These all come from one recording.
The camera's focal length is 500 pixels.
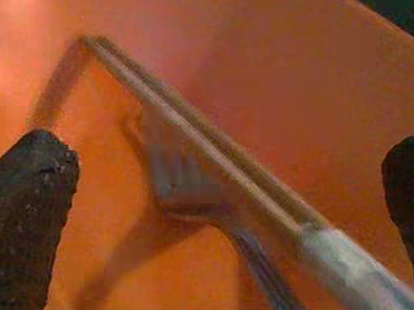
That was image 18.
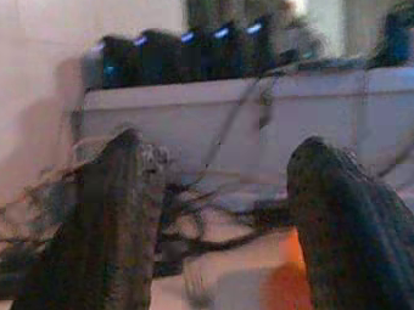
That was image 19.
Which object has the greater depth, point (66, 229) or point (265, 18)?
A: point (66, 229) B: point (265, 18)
B: point (265, 18)
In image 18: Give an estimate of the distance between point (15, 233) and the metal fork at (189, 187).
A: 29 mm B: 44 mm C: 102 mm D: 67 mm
C: 102 mm
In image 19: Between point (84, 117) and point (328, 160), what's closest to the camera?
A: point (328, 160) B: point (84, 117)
A: point (328, 160)
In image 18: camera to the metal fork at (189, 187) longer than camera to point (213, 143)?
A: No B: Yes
B: Yes
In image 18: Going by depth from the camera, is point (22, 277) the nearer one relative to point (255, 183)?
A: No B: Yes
B: Yes
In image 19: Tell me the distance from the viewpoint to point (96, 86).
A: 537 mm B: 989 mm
B: 989 mm
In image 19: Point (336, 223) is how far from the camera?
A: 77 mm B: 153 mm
A: 77 mm
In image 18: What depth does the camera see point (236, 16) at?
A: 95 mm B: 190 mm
B: 190 mm
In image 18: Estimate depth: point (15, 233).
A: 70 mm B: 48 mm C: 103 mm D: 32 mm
A: 70 mm
